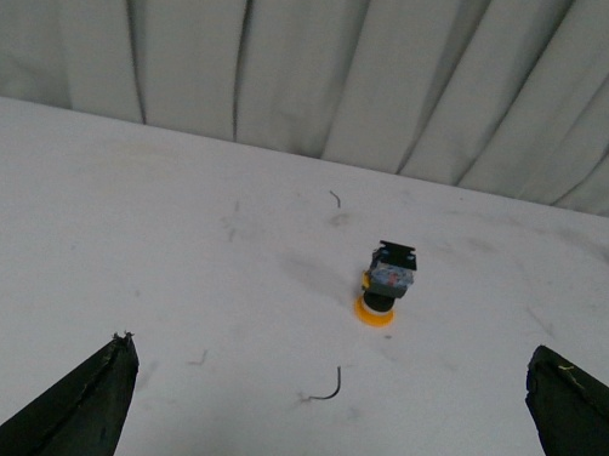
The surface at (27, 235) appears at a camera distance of 0.44 metres.
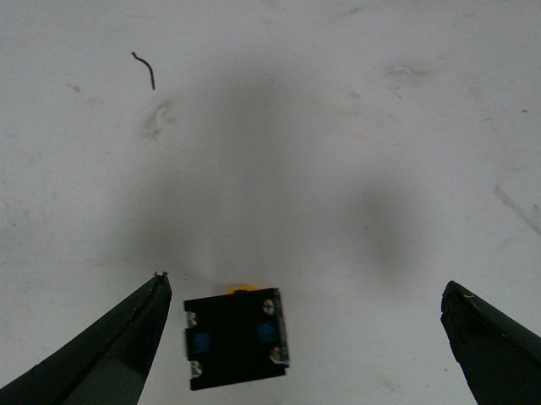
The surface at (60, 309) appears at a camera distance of 0.18 metres.
